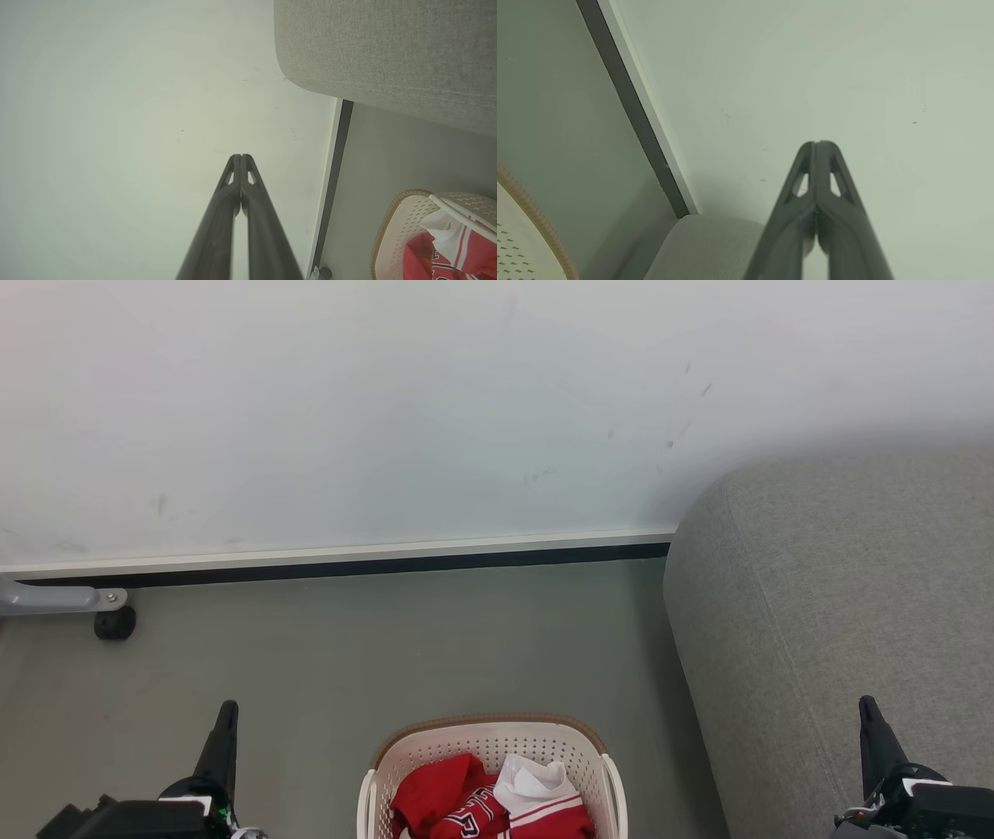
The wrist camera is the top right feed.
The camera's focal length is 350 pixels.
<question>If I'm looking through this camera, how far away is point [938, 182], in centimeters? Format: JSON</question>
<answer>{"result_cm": 68.4}</answer>
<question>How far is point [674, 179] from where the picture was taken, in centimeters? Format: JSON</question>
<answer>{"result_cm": 83.1}</answer>
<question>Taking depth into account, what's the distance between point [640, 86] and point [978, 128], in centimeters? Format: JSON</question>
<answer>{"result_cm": 67.7}</answer>
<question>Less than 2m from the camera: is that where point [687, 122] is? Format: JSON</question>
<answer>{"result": true}</answer>
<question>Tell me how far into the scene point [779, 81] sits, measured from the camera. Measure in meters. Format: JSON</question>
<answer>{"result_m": 0.657}</answer>
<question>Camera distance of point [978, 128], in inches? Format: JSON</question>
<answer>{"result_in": 23.6}</answer>
